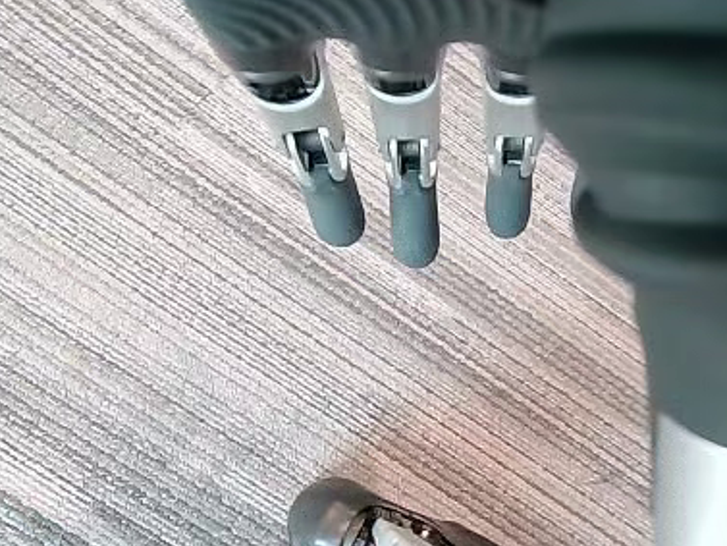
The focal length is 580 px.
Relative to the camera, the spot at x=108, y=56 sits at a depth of 0.526 meters.
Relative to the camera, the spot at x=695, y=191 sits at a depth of 0.044 meters.
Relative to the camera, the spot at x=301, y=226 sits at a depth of 0.499 meters.
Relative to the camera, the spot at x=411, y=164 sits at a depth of 0.152 meters.
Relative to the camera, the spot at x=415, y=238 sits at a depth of 0.173 meters.
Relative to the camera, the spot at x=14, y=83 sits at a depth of 0.514 meters.
